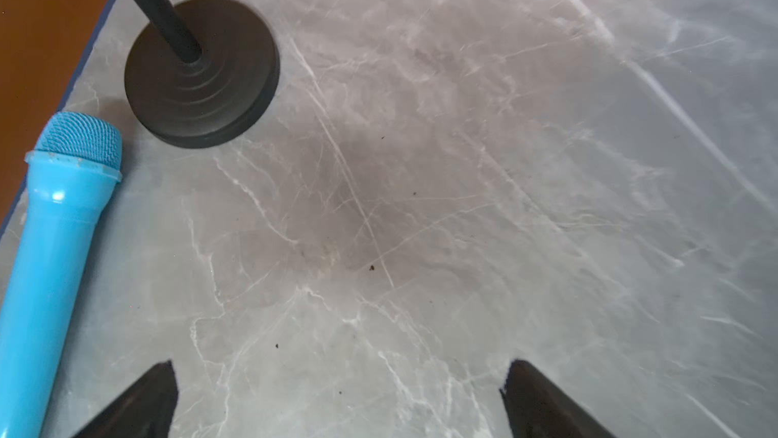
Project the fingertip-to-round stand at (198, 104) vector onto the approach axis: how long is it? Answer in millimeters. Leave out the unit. 178
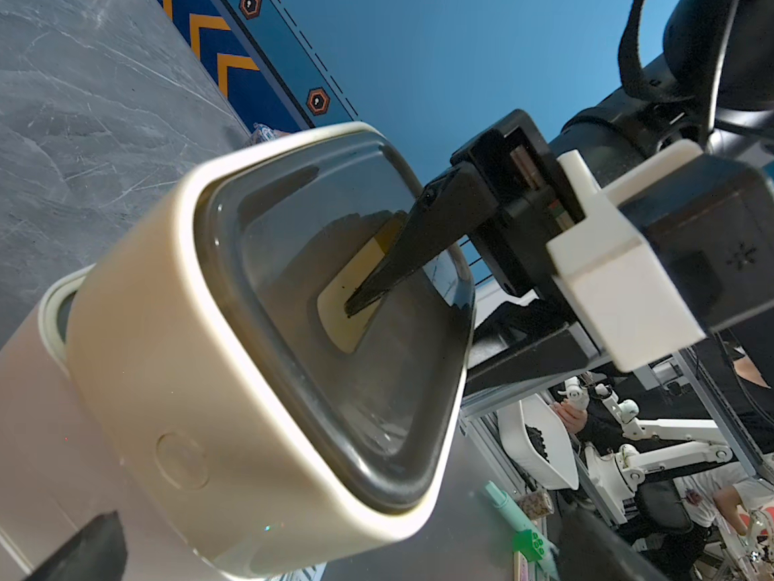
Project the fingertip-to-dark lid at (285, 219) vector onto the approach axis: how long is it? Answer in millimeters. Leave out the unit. 73
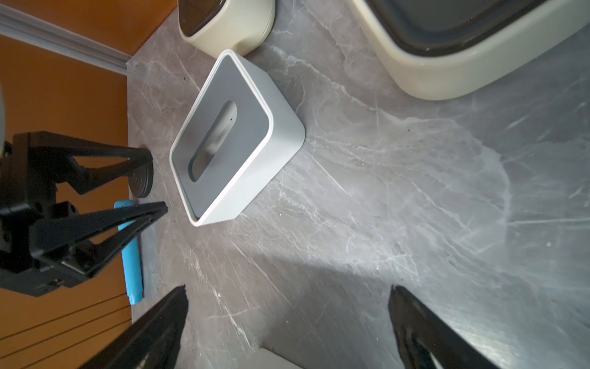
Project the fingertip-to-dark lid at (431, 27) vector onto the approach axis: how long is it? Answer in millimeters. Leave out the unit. 73
